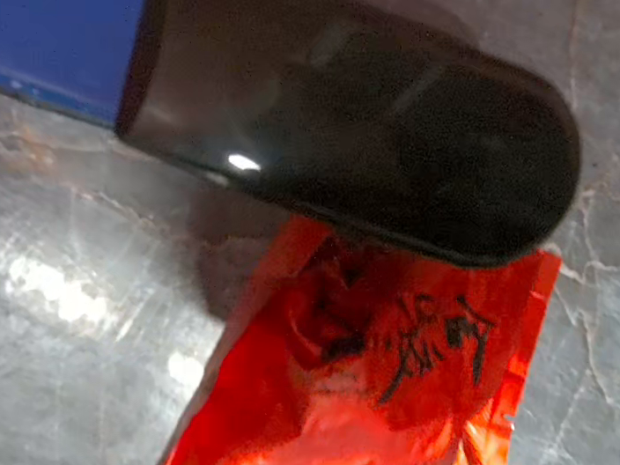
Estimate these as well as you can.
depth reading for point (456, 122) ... 7.6 centimetres
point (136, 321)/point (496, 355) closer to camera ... Point (496, 355)
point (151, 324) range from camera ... 14.5 centimetres
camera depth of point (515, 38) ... 13.3 centimetres
